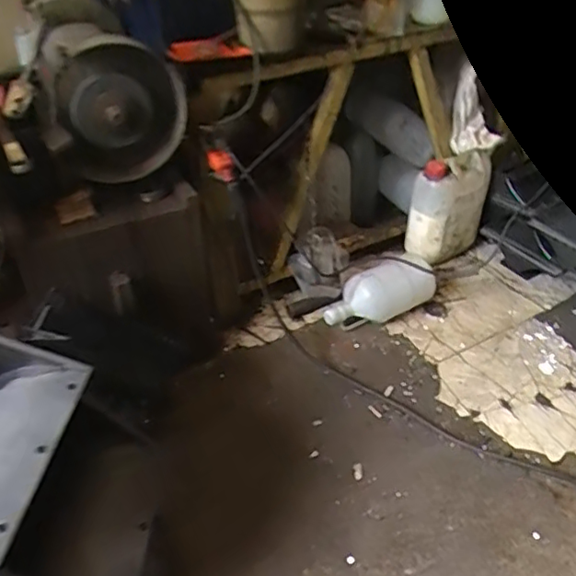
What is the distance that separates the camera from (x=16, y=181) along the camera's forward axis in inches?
37.29

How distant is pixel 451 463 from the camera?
3.363 feet

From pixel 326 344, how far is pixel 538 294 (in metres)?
0.552

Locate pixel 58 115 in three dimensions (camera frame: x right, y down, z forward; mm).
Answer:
(-410, -308, 1060)

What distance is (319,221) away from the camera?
1.430m

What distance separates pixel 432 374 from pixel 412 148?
68.8cm

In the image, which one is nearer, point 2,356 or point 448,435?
point 2,356

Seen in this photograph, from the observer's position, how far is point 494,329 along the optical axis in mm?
1318

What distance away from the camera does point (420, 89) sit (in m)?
1.436

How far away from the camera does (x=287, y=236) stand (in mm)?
1363

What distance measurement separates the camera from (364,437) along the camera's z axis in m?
1.085

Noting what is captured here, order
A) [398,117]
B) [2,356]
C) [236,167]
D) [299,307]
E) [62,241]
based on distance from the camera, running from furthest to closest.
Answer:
[398,117] → [299,307] → [236,167] → [62,241] → [2,356]

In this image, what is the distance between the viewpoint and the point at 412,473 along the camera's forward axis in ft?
3.340

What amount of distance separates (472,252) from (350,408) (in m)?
0.663

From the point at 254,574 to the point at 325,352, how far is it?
0.500 metres

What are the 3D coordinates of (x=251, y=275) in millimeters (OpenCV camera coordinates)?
(-81, -28, 1326)

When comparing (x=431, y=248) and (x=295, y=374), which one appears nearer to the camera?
(x=295, y=374)

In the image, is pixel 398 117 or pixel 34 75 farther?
pixel 398 117

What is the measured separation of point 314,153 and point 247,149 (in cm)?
45.3

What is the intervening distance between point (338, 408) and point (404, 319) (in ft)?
1.063

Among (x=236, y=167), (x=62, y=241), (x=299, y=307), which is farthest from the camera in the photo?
(x=299, y=307)

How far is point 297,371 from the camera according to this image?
1.216 m

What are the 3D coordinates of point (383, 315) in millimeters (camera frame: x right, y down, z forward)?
(212, 60, 1324)
